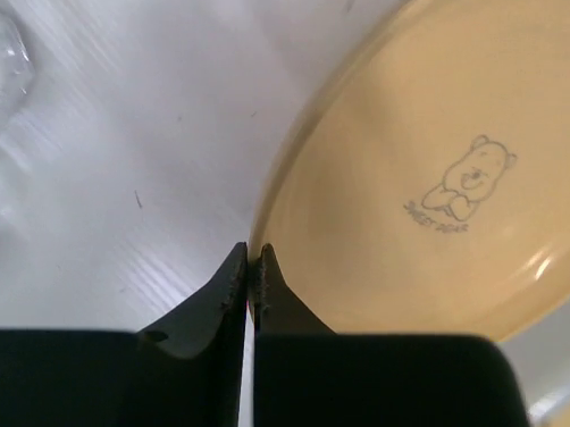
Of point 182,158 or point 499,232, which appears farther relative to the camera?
point 182,158

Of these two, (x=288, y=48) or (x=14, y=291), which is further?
(x=14, y=291)

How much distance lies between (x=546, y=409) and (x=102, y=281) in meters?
0.38

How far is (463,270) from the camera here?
0.21m

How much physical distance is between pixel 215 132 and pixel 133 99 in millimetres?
48

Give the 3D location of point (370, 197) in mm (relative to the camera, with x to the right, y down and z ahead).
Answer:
(32, -6, 169)

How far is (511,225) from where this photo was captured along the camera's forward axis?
0.685 feet

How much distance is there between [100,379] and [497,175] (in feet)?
0.61

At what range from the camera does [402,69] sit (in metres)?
0.14

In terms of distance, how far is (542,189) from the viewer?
0.658 feet

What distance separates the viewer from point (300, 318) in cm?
8.6

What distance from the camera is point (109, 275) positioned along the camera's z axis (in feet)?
0.93

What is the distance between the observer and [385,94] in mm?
144

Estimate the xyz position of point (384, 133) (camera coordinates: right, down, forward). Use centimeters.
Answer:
(3.4, -2.8, 15.3)

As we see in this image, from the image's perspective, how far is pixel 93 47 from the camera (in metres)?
0.22

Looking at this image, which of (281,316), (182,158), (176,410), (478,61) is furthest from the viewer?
(182,158)

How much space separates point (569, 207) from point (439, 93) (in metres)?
0.11

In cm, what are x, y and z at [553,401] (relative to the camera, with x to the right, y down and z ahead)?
(23.0, 16.1, 39.1)

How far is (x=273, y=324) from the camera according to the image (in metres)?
0.08

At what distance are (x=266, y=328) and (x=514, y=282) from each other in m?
0.19

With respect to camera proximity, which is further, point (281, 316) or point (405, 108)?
point (405, 108)

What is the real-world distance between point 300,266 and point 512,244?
0.372 ft

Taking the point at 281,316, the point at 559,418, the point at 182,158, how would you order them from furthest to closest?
the point at 559,418 > the point at 182,158 > the point at 281,316
